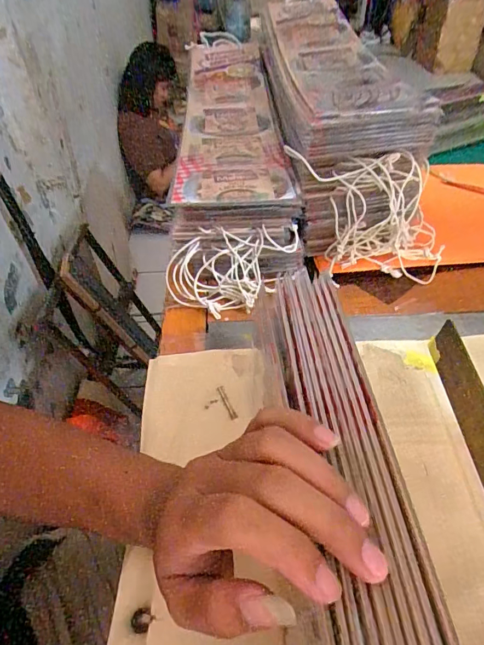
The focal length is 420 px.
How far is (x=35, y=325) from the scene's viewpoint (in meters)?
1.07

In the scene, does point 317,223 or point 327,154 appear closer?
point 327,154

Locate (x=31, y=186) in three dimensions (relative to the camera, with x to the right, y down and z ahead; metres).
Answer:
(-0.579, -0.374, 1.141)

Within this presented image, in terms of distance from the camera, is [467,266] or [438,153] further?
[438,153]

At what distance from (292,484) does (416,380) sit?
0.868ft

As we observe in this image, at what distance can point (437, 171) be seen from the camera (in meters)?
0.64

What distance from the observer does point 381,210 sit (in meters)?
0.48

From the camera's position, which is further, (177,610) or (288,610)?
(177,610)

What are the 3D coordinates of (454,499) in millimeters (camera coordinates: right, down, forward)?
(164, 136, 321)

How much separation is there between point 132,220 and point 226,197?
79.02 inches

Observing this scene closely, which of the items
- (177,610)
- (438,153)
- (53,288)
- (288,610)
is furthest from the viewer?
(53,288)

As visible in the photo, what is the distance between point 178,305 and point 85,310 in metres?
0.74

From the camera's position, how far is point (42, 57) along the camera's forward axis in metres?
0.99

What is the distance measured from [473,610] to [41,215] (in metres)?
1.25

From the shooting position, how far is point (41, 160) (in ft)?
3.76

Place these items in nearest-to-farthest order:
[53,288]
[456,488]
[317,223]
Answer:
[456,488] → [317,223] → [53,288]

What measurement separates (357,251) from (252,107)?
28.7 centimetres

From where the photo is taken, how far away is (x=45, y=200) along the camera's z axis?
1.18 meters

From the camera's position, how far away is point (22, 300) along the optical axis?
40.98 inches

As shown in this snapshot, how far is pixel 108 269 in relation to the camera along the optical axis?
136.0cm

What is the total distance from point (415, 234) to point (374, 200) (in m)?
0.07

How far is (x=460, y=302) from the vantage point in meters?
0.47

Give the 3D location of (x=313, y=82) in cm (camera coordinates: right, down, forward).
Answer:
(9.8, -32.9, 57.0)
